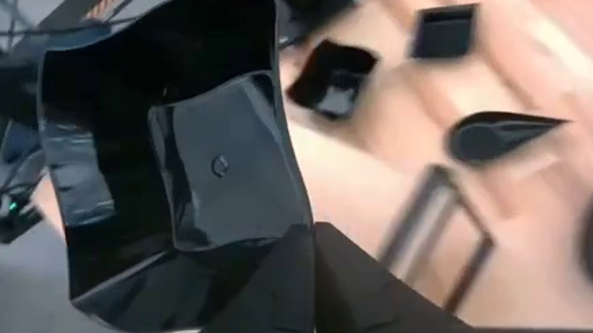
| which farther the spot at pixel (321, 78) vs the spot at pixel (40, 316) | the spot at pixel (40, 316) |
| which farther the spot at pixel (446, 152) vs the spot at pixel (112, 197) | the spot at pixel (446, 152) |
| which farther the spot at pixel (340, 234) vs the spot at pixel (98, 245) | the spot at pixel (98, 245) |
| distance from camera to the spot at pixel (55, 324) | 1.799m |
